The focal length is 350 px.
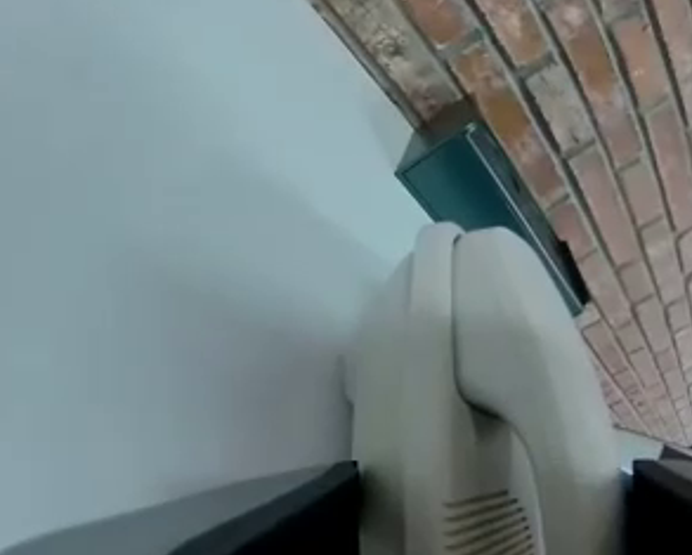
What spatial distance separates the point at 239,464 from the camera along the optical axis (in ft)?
0.36

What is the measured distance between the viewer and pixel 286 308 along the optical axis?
0.16 metres

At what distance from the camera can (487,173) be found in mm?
271

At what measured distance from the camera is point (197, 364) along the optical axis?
0.392 feet

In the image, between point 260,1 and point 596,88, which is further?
point 596,88

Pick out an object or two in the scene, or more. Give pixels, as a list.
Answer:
- handset [478,466]

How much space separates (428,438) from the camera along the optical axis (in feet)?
0.23

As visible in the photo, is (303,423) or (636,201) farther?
(636,201)

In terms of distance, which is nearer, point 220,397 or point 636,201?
point 220,397

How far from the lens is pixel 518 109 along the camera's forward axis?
362 millimetres

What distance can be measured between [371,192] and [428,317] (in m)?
0.19

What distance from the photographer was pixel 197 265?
0.14m

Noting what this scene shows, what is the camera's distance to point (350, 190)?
0.784 ft

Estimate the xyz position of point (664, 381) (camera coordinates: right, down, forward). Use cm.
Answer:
(84.4, 29.9, 68.3)

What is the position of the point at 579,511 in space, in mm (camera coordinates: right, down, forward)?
(39, 44, 48)

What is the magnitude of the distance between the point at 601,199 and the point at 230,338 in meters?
0.49

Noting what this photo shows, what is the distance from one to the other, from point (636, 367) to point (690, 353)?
0.16 metres
